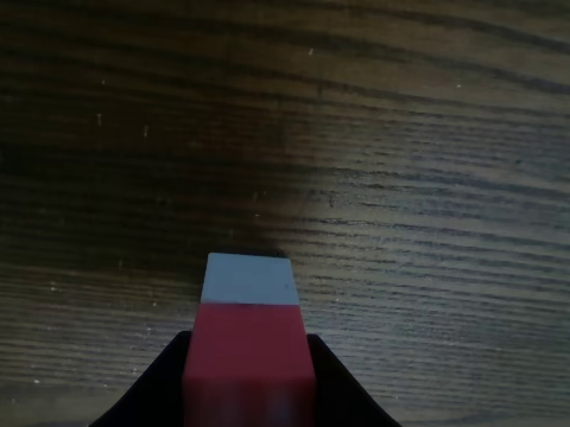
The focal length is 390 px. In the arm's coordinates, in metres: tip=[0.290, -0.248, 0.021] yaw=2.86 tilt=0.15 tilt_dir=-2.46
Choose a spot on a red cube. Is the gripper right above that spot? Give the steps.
Red cube: at (248, 338)
Going straight down, the gripper lands at: (244, 356)
Gap right in the image ≈ 0.000 m
Gap up in the image ≈ 0.010 m
Image right, in the arm's axes = (cos(yaw), sin(yaw)) = (cos(2.86), sin(2.86)) = (-0.961, 0.278)
Image up, in the arm's axes = (-sin(yaw), cos(yaw)) = (-0.278, -0.961)
Move = gap right * image right + gap up * image up = 0.000 * (-0.961, 0.278) + 0.010 * (-0.278, -0.961) = (-0.003, -0.010) m
Target = tip + move = (0.290, -0.248) + (-0.003, -0.010) = (0.287, -0.258) m
Distance to move = sqrt((-0.003)^2 + (-0.010)^2) = 0.010 m
Lined up (within 0.02 m)? 0.010 < 0.02, so yes
